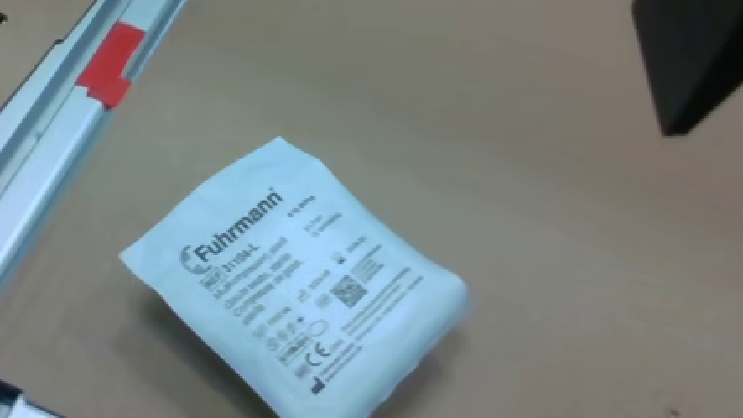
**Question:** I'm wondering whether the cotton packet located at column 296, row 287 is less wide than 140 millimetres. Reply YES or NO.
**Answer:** YES

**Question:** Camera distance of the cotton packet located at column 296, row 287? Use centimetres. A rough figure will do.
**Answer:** 31 centimetres

